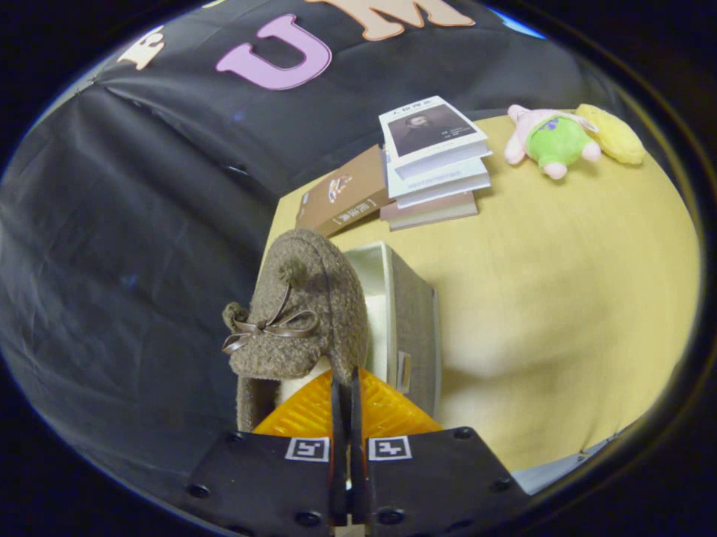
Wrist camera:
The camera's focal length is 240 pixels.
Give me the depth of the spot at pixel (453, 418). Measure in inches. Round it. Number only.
10
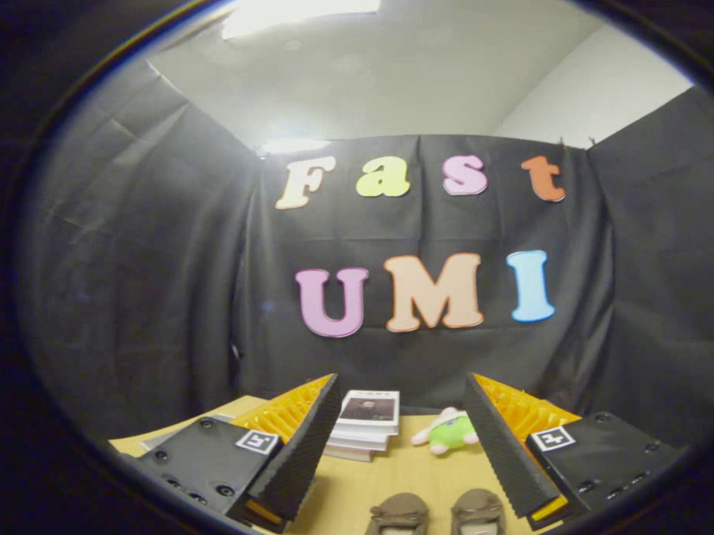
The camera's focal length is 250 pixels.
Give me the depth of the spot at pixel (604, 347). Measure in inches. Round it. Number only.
26
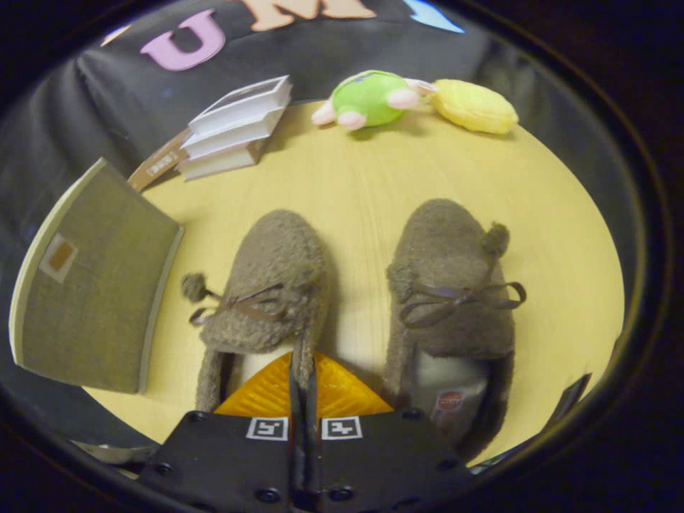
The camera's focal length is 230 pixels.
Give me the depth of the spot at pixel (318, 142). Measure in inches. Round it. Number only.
14
